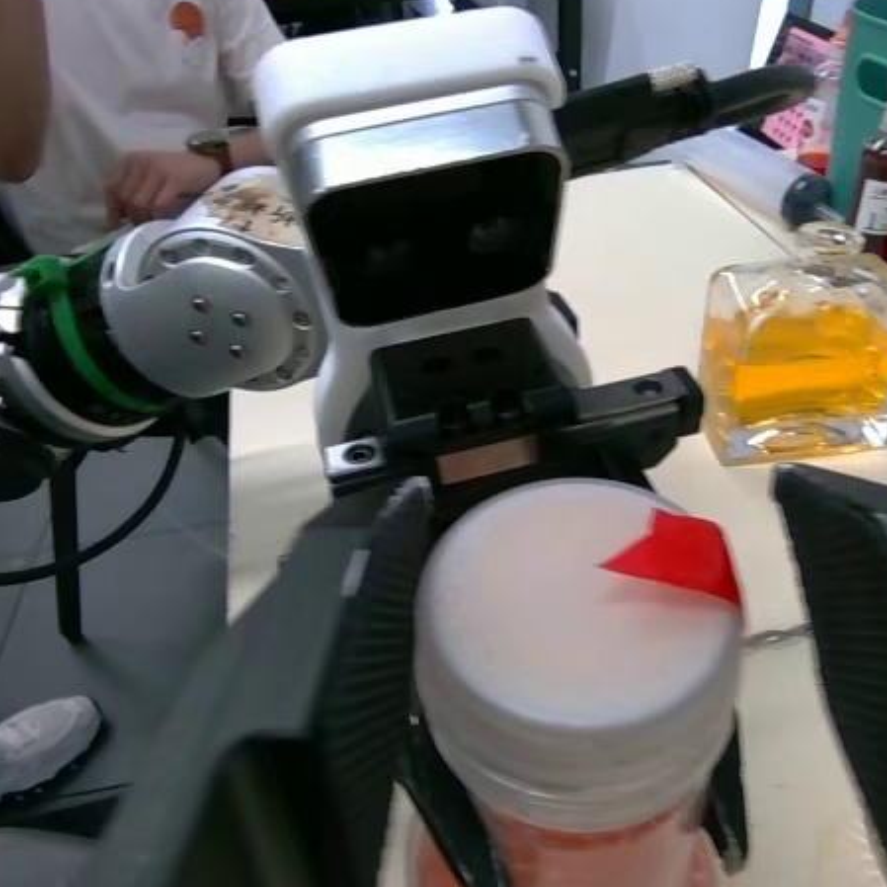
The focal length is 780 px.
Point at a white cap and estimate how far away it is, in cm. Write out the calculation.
Pixel: (577, 623)
Edge pixels: (568, 828), (587, 481)
Span in the image = √((587 − 568)² + (828 − 481)²) = 348 px
Physical span ≈ 4.3 cm
Distance from the camera = focal length × physical span ÷ span in the image = 780 × 4.3 ÷ 348 = 9.6 cm
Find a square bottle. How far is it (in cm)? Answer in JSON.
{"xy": [806, 366], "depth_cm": 37.1}
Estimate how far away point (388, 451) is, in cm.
14.5
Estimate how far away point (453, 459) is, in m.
0.146
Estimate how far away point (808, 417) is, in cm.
38.8
